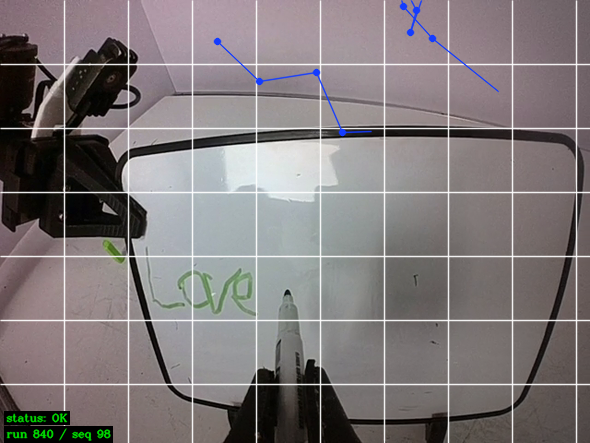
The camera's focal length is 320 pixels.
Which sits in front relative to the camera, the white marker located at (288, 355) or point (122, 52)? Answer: the white marker located at (288, 355)
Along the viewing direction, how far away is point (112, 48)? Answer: 0.16 m
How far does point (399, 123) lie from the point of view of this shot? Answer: 0.49 m
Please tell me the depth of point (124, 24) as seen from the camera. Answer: 0.60 m
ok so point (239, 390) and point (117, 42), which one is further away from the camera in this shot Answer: point (239, 390)
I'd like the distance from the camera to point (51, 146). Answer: 0.17 m
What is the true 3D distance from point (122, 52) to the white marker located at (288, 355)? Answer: 0.20 m
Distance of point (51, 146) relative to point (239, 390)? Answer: 0.22 m
